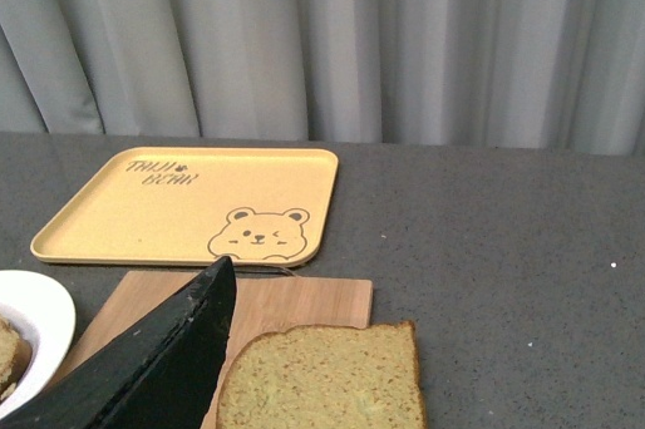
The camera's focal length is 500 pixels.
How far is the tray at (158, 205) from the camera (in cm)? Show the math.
Physical size ≈ 30.4 cm
Edges: (65, 204), (326, 208)
Size in the image = √((326 - 65)² + (208 - 204)²) = 261 px
Distance from the camera = focal length × physical size / size in the image = 500 × 30.4 / 261 = 58.2 cm
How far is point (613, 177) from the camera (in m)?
0.646
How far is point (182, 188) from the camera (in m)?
0.621
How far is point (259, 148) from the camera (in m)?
0.692
